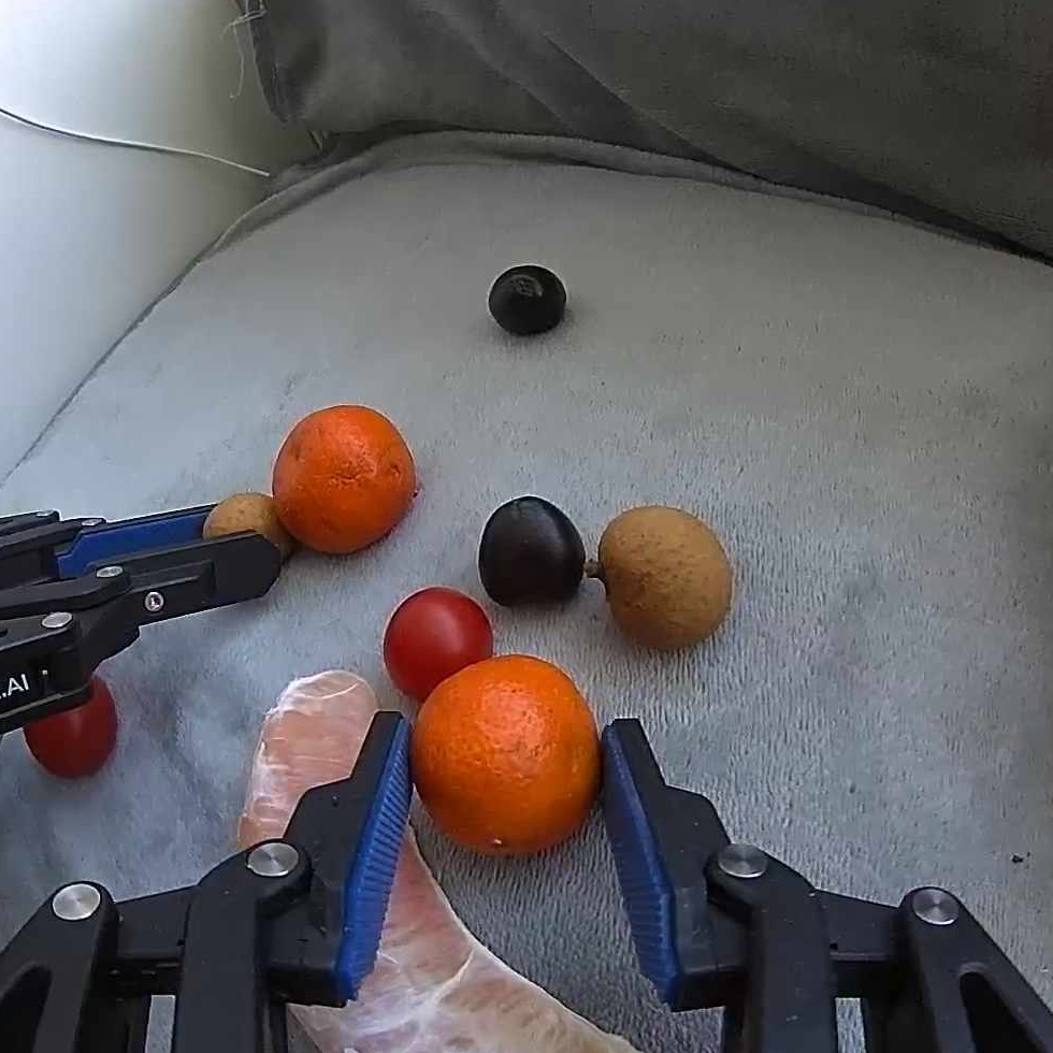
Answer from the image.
> If the tangerine at (x=342, y=469) is tapped gently on its left side as the camera sees it, so it shifts a bit, are the orange at (x=503, y=740) and the tangerine at (x=342, y=469) closer together or further apart afterwards?
Closer together.
> A person faces the camera. To push the dark fruit at (x=533, y=551) toward the tangerine at (x=342, y=469), which way should they slide it, their right or left?
Right.
> Would the orange at (x=503, y=740) need a longer hook than the tangerine at (x=342, y=469) to pull it in to the camera?
No.
